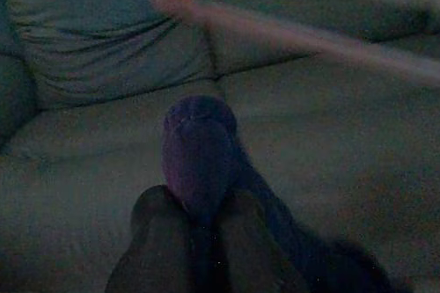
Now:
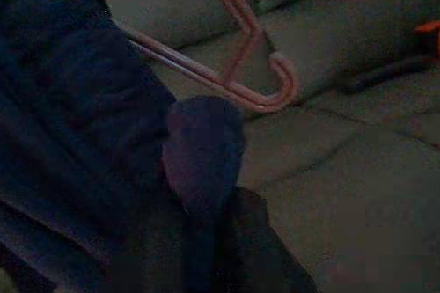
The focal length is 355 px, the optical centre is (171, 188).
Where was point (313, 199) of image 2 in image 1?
[423, 137]
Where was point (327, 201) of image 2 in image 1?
[439, 142]
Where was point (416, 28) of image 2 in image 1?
out of view
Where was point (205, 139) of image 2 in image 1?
moved
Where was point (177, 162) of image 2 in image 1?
moved
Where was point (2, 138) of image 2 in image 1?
out of view
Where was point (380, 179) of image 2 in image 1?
out of view
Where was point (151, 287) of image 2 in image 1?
on the gripper
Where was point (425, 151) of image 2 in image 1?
out of view
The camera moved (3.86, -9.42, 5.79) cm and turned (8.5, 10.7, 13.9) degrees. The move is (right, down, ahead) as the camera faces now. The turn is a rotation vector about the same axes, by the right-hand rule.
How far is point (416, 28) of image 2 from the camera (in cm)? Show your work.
Same point in image 1: out of view, so can't triangulate
Estimated depth ≈ 93.7 cm
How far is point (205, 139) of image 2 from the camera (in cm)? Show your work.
Same point in image 1: it moved, so can't triangulate
Estimated depth ≈ 7.5 cm
